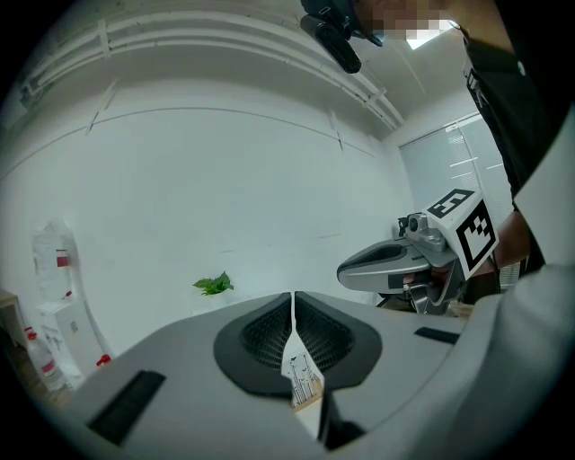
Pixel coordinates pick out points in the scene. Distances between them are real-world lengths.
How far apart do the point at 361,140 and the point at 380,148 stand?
0.549 m

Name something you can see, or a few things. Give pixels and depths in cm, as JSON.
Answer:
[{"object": "small green plant", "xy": [214, 285], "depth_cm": 61.2}]

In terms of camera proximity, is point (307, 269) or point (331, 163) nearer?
point (307, 269)

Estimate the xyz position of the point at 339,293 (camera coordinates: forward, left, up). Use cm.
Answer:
(105.8, -43.1, -55.5)

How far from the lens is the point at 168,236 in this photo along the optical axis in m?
0.595

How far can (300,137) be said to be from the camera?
103.0 centimetres

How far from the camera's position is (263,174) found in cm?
86.8

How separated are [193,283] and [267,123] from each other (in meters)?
1.231

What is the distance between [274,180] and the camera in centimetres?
89.6

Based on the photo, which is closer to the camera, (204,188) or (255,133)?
(204,188)

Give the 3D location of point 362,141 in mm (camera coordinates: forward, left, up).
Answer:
(1469, -964, 1143)

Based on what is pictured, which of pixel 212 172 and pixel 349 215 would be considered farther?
pixel 349 215

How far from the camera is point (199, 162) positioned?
0.703m

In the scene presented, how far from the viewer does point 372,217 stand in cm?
134.4

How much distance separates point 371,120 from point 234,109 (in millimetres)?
2274

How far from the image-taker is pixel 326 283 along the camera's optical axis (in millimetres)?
1004

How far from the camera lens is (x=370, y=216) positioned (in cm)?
133.0

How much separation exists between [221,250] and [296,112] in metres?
1.341
